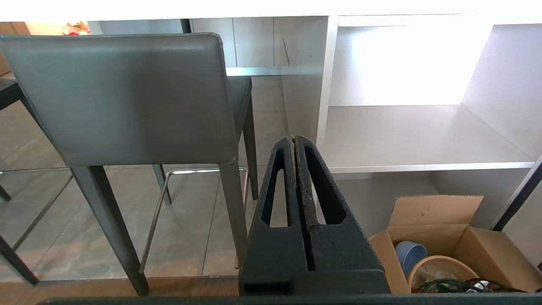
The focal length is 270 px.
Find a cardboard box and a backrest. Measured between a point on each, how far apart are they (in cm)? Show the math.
Cardboard box: at (430, 219), depth ≈ 80.0 cm
Backrest: at (125, 91), depth ≈ 48.5 cm
Gap in the image plane ≈ 79.2 cm
Depth gap = 80.0 - 48.5 = 31.5 cm
Straight-line distance = sqrt(gap in the image plane^2 + depth gap^2) = sqrt(79.2^2 + 31.5^2) = 85.2 cm
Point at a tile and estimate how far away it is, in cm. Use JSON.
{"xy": [268, 98], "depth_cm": 206.5}
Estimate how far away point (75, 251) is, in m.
1.017
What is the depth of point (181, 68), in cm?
46.4
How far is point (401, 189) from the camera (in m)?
1.102
